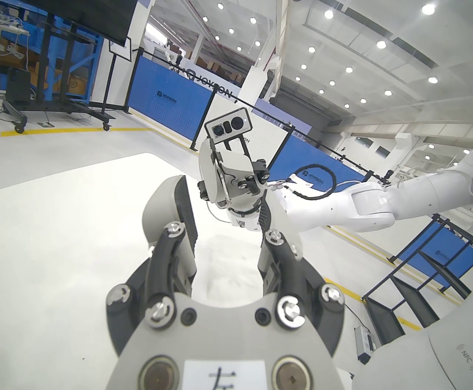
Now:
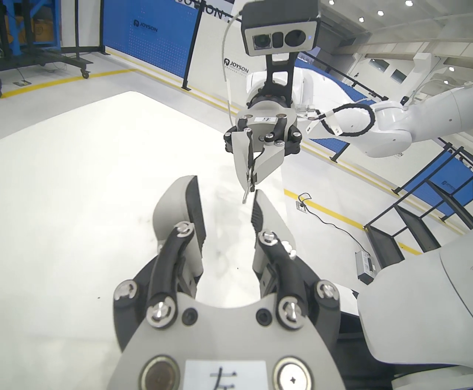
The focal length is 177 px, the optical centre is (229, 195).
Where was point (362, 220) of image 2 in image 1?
[360, 291]
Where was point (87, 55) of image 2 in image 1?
[111, 112]
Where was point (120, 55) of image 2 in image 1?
[140, 116]
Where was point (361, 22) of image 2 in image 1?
[347, 108]
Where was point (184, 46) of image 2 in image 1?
[196, 116]
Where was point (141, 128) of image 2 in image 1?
[150, 189]
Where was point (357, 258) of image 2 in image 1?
[356, 335]
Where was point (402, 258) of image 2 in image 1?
[403, 333]
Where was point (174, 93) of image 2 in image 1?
[182, 152]
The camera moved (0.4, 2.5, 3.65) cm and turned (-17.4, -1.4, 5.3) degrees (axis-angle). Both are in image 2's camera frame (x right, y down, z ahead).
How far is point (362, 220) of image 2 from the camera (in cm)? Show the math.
Match in image 1: (360, 291)
Lens distortion: too large to triangulate
Depth by eye ≈ 222.3 cm
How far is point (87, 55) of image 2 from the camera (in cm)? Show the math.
Match in image 1: (111, 112)
Lens distortion: too large to triangulate
Depth by eye ≈ 254.3 cm
